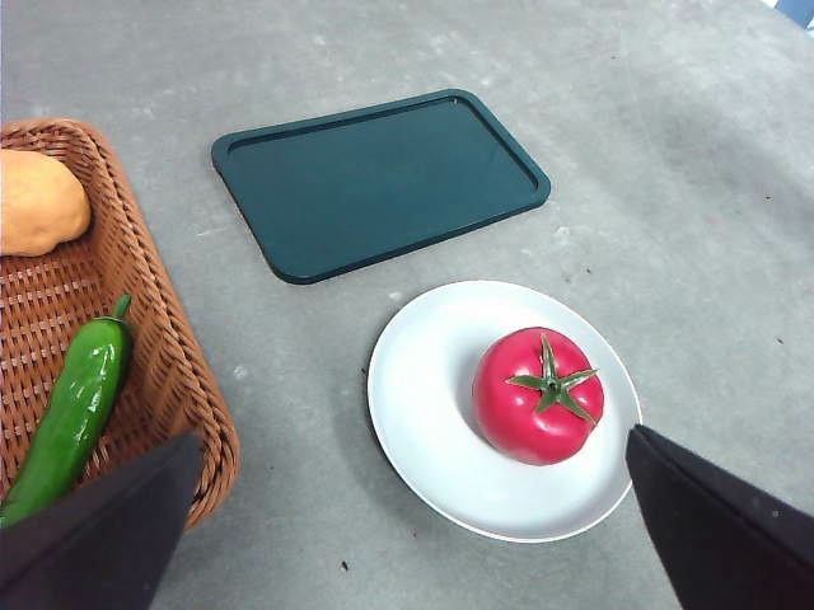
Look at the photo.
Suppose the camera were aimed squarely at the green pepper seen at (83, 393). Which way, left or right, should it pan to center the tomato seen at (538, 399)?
right
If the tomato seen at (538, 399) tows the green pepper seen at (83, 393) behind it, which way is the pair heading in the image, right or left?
right
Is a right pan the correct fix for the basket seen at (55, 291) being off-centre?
no
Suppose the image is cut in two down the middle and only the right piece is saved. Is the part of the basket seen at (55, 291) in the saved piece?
no
